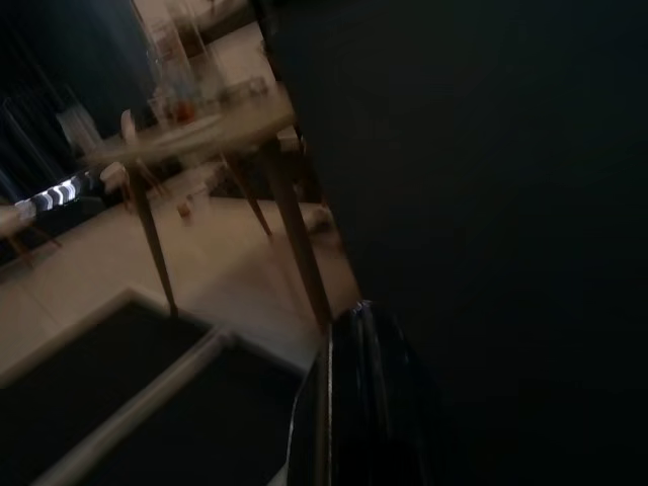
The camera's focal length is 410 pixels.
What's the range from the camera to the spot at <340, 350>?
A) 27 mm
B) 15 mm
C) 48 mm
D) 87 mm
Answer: D
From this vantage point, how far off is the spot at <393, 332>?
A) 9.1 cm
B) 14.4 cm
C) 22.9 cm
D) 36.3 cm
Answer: A
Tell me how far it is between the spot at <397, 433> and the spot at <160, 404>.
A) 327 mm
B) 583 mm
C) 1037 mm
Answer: C
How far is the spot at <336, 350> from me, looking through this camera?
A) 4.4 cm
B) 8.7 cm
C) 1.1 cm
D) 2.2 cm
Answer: B
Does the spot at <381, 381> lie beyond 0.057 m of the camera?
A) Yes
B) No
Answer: A
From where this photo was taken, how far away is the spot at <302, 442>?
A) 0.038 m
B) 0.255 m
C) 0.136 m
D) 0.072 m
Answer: D
